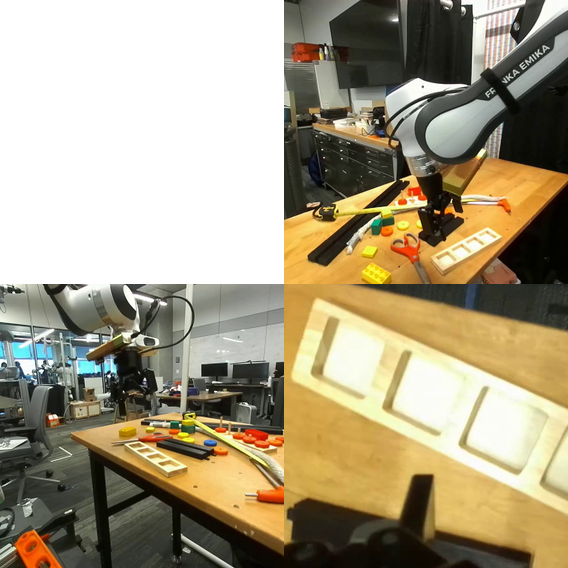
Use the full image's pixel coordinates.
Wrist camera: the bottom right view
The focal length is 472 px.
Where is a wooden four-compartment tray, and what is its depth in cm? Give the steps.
Position in the image: (533, 478)
Edges: (452, 459), (491, 374)
Span in pixels = √((491 − 452)² + (459 − 374)²) = 94 px
True span ≈ 5.5 cm
Depth = focal length × true span / span in pixels = 472 × 5.5 / 94 = 27.6 cm
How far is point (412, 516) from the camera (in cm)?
12.7
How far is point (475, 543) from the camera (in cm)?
29.1
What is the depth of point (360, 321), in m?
0.28
